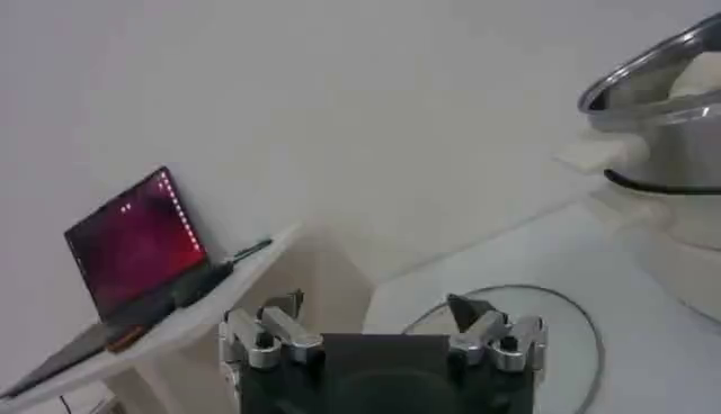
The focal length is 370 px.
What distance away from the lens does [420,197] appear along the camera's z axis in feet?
2.394

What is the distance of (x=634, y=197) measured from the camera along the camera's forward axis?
1.008 feet

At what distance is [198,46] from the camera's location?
2.415ft

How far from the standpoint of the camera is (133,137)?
83.7 cm

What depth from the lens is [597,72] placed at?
59.2 centimetres

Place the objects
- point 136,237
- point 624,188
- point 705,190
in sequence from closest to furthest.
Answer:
point 705,190 → point 624,188 → point 136,237

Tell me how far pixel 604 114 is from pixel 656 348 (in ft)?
0.746

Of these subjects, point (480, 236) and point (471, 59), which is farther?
point (480, 236)

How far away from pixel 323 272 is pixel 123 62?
0.625 m

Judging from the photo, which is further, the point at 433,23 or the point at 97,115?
the point at 97,115

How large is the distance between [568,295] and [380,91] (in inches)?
17.67

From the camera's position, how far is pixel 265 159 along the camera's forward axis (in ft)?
2.557

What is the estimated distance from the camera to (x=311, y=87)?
0.709 metres

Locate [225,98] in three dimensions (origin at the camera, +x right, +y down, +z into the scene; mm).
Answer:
(-270, -223, 756)

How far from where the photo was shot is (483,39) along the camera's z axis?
61.4 centimetres

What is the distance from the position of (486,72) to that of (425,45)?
0.373 feet

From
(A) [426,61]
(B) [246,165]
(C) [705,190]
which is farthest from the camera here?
(B) [246,165]

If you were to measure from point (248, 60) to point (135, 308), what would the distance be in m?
0.552

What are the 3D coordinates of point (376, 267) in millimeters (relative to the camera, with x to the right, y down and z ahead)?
(41, 129, 802)

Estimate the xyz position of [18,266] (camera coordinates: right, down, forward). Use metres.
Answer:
(-0.977, 0.168, 1.063)

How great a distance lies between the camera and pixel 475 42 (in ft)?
2.026

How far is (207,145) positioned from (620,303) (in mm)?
768

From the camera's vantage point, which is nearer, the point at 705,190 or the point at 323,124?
the point at 705,190
